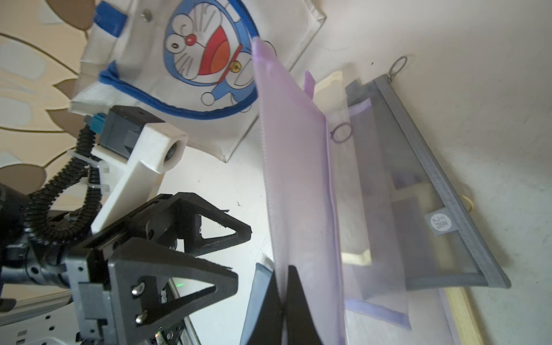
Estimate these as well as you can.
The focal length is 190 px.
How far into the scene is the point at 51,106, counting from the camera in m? 0.447 meters
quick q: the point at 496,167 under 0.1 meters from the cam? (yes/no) No
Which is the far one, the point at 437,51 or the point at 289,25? The point at 289,25
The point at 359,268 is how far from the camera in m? 0.234 meters
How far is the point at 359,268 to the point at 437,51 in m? 0.256 meters
